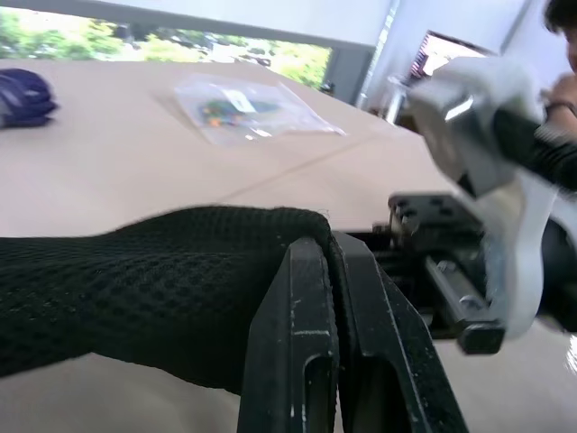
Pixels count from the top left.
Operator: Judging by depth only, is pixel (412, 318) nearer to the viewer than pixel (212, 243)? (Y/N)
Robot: Y.
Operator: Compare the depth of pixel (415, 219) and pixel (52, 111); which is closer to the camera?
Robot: Pixel (415, 219).
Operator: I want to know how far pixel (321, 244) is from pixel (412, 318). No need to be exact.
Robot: 36 mm.
